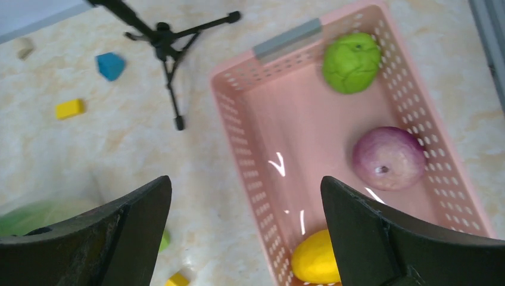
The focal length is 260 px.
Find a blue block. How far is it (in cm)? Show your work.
Location: (111, 64)
Edges: (101, 74), (116, 55)
Apparent span = √((116 − 101)² + (74 − 55)²) = 24 px
True span ≈ 4.0 cm
Distance from the camera = focal length × true span / apparent span = 260 × 4.0 / 24 = 43.3 cm
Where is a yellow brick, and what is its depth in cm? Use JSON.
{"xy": [71, 108], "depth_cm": 44.2}
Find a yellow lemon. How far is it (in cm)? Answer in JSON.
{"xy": [312, 259], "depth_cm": 28.4}
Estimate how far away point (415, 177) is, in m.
0.271
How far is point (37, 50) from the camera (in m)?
0.488
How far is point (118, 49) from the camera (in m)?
0.442
